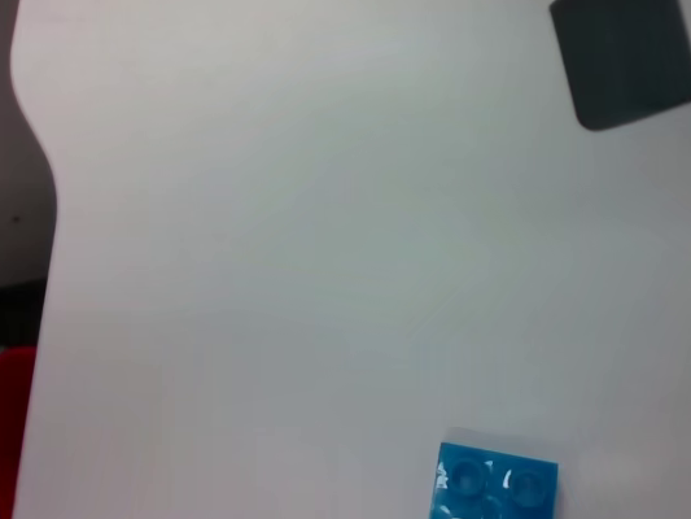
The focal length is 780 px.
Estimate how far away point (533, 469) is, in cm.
20.4
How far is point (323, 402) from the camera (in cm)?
22.0
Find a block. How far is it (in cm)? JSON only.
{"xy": [491, 505], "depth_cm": 20.1}
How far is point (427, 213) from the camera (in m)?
0.237
